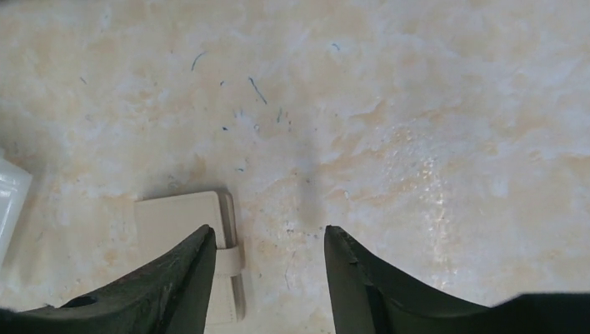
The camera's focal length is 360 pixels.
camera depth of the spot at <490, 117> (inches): 10.0
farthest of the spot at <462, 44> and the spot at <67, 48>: spot at <67, 48>
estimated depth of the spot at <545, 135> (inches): 9.9
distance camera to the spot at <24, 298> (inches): 12.4
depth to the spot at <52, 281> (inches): 12.2
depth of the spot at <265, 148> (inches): 11.0
